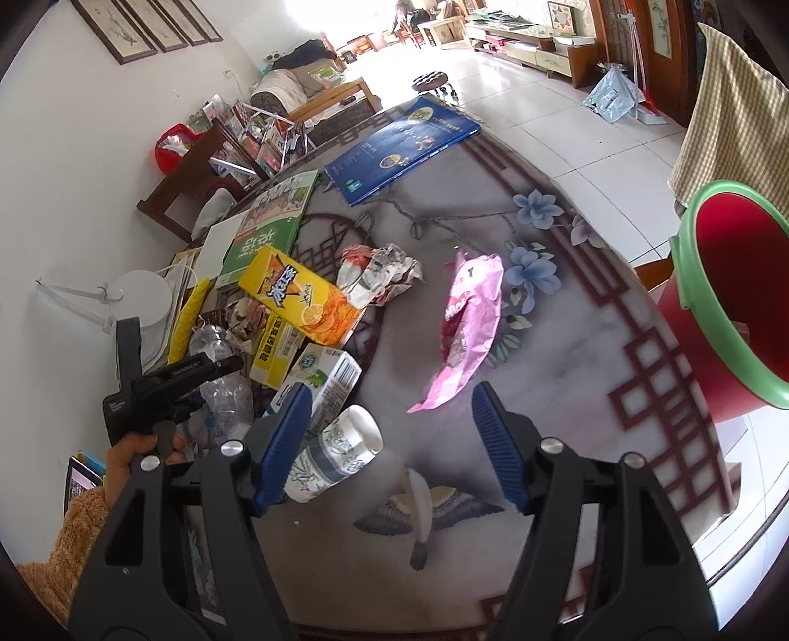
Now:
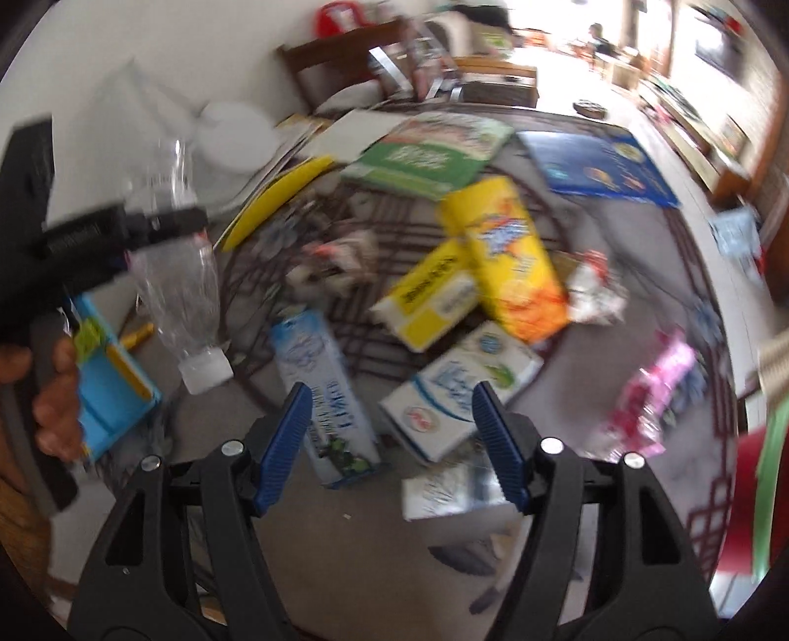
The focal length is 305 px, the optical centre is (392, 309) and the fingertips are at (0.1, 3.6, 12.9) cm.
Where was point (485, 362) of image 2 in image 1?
[306, 374]
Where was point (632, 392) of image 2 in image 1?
[443, 330]
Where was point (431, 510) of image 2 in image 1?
[306, 488]
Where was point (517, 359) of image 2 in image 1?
[326, 361]
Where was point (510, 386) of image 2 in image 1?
[324, 383]
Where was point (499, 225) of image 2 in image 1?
[278, 277]
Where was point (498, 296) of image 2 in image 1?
[301, 325]
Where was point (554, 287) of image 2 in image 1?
[338, 293]
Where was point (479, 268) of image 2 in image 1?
[279, 315]
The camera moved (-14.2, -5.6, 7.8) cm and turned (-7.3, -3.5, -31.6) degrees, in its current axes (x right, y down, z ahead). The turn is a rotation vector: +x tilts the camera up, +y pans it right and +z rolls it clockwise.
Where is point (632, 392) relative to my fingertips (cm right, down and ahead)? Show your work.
In image 1: (443, 330)
Lens distortion: too large to triangulate
Depth ≈ 18.8 cm
Right of the camera ≈ 20.0 cm
Down from the camera ≈ 7.0 cm
Offset = (right, down, depth) − fingertips = (20.0, 7.0, 18.8) − (0.1, 3.6, 12.9) = (19.9, 3.4, 5.9) cm
Between the fingers? no
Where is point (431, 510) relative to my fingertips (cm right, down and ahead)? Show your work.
In image 1: (306, 488)
Lens distortion: too large to triangulate
Depth ≈ 15.2 cm
Right of the camera ≈ 2.3 cm
Down from the camera ≈ 12.0 cm
Offset = (right, down, depth) − fingertips = (2.3, 12.0, 15.2) − (0.1, 3.6, 12.9) = (2.2, 8.4, 2.3) cm
Between the fingers? no
